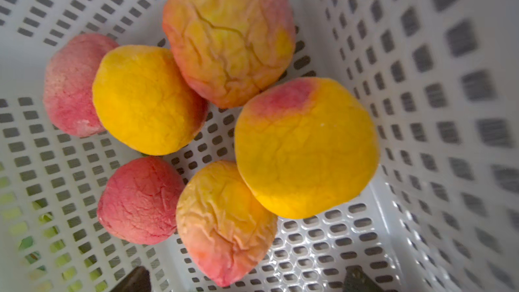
**What's the remaining forward stroke to the peach at (228, 25)? (in m) Return JSON.**
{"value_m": 0.039}

**How far ahead along the tool axis is the orange-yellow fruit at (307, 141) from the TCP? (in m) Return JSON.**
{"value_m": 0.017}

**Measure the sideways offset of the white basket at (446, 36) from the jaws. (in m) Return JSON. Use signs: + is left.**
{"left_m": -0.044}

**Find the gripper displacement, left-right and up-down in the camera view, that aligns it with the peach at (228, 25). (in m) Return JSON. Positive means left and up.**
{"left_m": 0.011, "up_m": 0.091}

